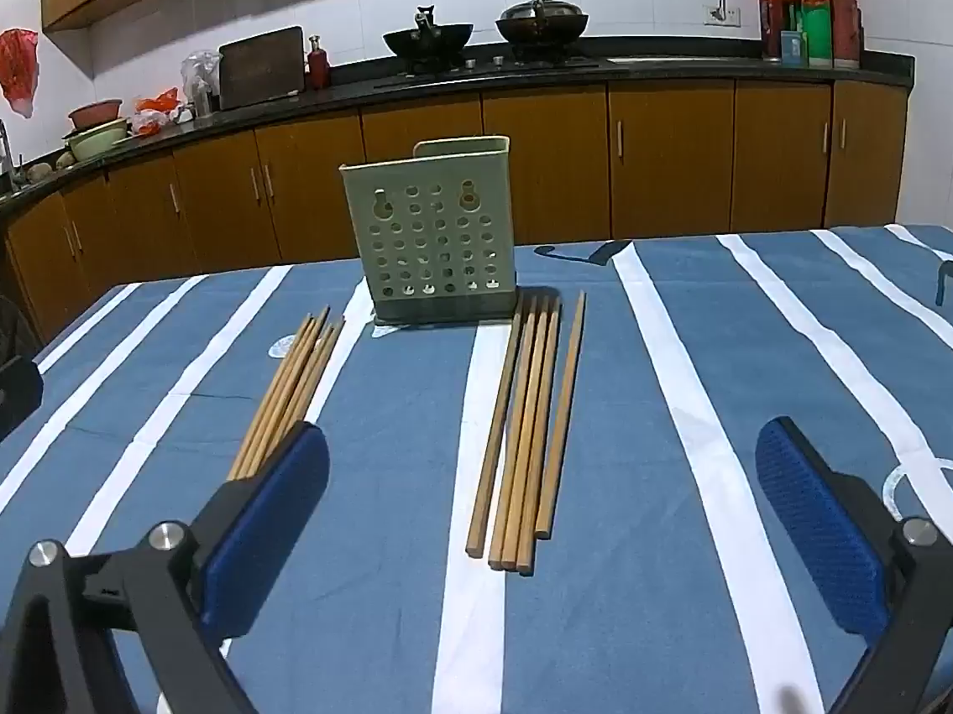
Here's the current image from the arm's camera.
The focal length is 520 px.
If the bamboo chopstick seen at [578, 324] were slid to the pale green perforated utensil holder seen at [433, 215], which way would it move in the image, down or up?
Up.

The bamboo chopstick seen at [578, 324] is where the pale green perforated utensil holder seen at [433, 215] has to end up. Which way does it move, left or right?
Right.

Is the pale green perforated utensil holder seen at [433, 215] wider than 31 cm across?
Nope.

